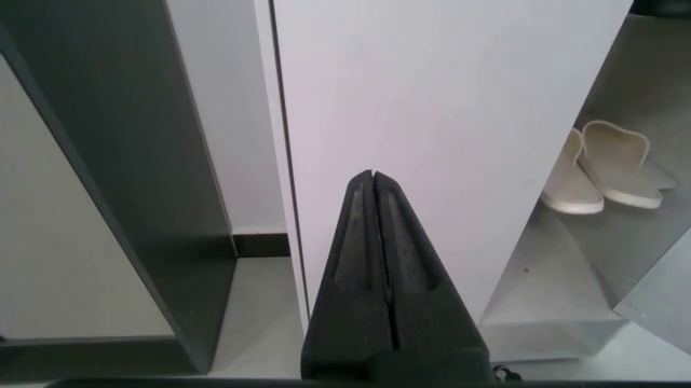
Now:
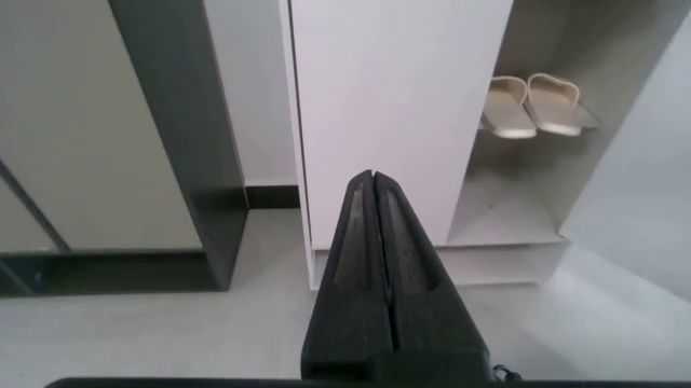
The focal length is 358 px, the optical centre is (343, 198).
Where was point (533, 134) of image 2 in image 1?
[601, 208]
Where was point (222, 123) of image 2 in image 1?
[202, 171]
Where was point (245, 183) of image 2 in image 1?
[232, 231]
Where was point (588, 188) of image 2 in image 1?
[663, 267]
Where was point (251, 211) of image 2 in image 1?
[240, 260]
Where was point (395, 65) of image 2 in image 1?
[428, 135]
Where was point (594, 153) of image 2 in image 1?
[672, 225]
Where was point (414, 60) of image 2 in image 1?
[455, 130]
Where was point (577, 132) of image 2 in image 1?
[656, 204]
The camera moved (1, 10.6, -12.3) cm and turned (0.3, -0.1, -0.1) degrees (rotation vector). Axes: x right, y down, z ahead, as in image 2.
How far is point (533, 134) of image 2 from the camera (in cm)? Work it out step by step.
In image 1: (601, 208)
Lens distortion: small
Without the rotation = (601, 208) rotated by (-0.3, 0.1, 0.1) degrees = (602, 210)
Disparity in y = 210 - 134 = 76 px
Pixels from centre = 210 - 198 = 12 px
Depth = (focal length * move down - pixels from centre * move ahead) / disparity = (358 * 10.6 - 12 * (-12.3)) / 76 = (3794.8 - (-147.6)) / 76 = 3942.4 / 76 = 51.9 cm
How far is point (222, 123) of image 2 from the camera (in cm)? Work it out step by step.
In image 1: (202, 171)
Lens distortion: small
Without the rotation = (202, 171) rotated by (-0.3, 0.1, 0.1) degrees = (203, 173)
Disparity in y = 173 - 123 = 50 px
Pixels from centre = 173 - 198 = -25 px
Depth = (focal length * move down - pixels from centre * move ahead) / disparity = (358 * 10.6 - (-25) * (-12.3)) / 50 = (3794.8 - 307.5) / 50 = 3487.3 / 50 = 69.7 cm
